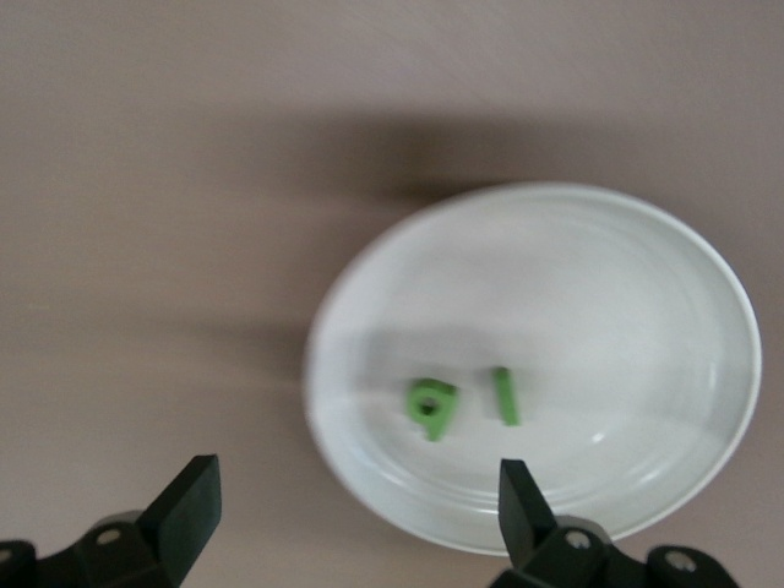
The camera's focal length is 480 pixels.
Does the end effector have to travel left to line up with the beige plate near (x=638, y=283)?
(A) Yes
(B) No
(B)
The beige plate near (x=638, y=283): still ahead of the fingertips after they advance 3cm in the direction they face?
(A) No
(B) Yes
(B)
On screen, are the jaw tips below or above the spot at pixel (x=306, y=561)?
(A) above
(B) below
(A)
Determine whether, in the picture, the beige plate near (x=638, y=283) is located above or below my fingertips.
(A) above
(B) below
(A)
